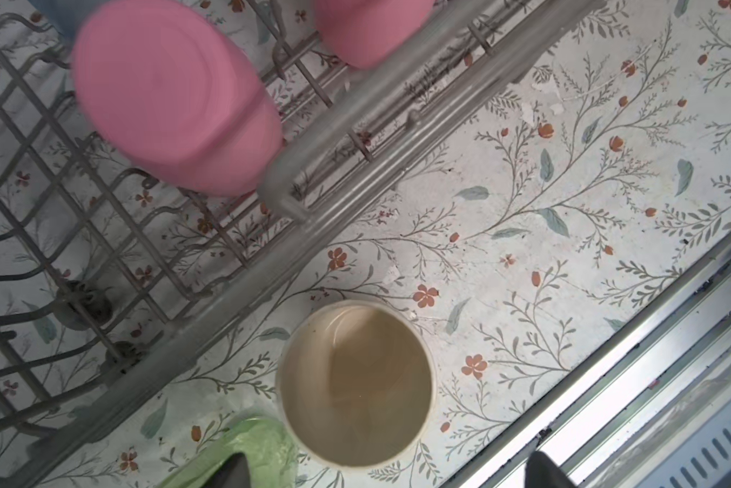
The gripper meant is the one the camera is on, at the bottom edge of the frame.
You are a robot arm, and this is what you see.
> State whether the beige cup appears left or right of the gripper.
left
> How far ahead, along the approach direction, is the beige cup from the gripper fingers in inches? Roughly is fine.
6
